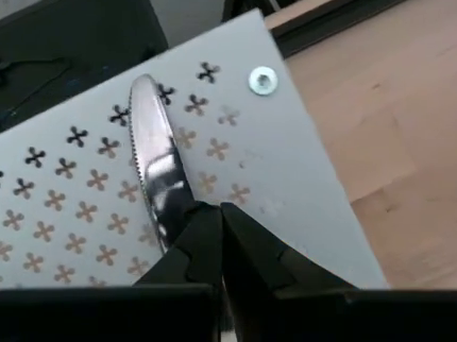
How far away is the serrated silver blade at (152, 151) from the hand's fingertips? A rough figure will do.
3 centimeters.
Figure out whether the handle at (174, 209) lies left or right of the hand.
Left.
